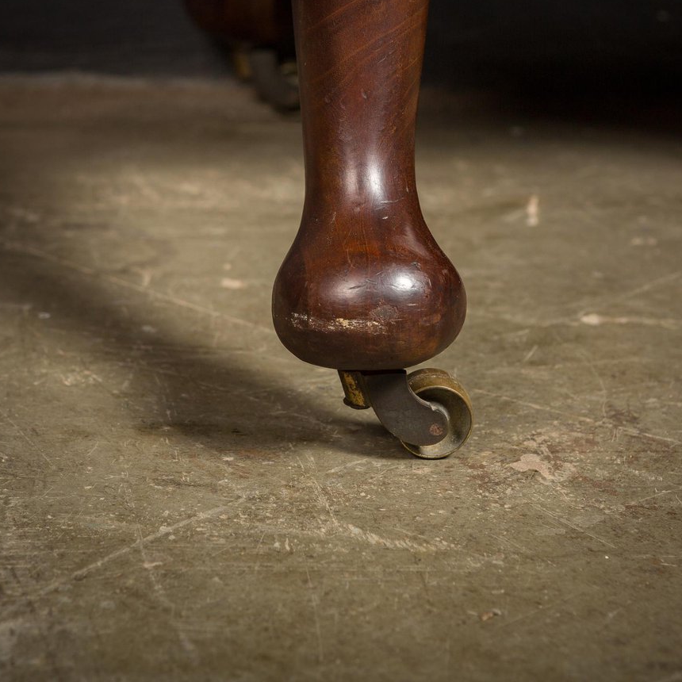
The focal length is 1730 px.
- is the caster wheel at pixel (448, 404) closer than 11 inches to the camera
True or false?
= False.
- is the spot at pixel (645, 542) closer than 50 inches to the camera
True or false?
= True.
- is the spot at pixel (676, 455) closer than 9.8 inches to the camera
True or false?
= False.
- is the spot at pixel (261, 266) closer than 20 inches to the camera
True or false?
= False.
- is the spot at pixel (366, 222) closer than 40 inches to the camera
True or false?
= True.
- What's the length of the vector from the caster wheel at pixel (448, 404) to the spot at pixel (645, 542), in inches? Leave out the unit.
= 3.6
